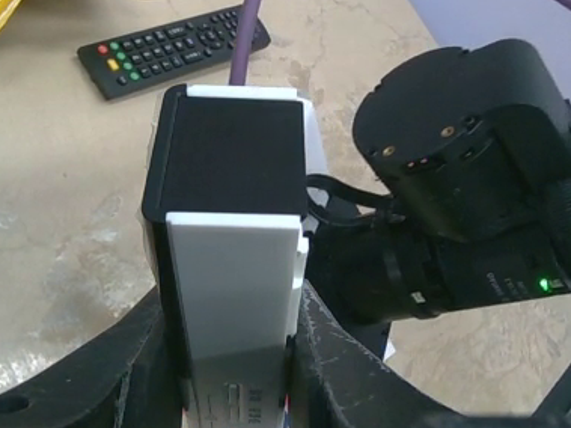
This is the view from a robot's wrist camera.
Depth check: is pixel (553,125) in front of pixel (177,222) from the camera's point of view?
Nope.

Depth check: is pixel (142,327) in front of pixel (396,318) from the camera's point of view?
Yep.

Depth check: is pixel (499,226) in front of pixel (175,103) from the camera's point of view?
Nope.

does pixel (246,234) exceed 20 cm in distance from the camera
Nope.

